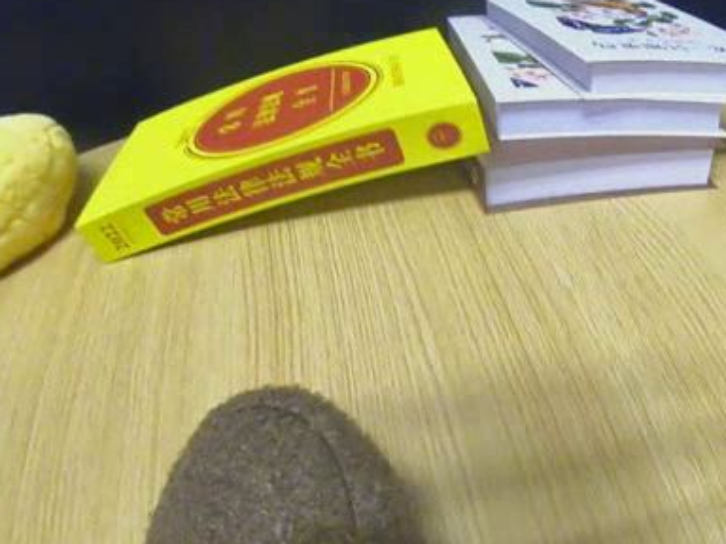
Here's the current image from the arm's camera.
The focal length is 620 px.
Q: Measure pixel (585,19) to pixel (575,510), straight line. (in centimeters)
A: approx. 38.9 cm
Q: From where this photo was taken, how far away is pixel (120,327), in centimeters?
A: approx. 35.3 cm
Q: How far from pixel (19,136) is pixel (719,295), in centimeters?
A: approx. 48.5 cm
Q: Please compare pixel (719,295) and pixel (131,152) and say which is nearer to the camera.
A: pixel (719,295)
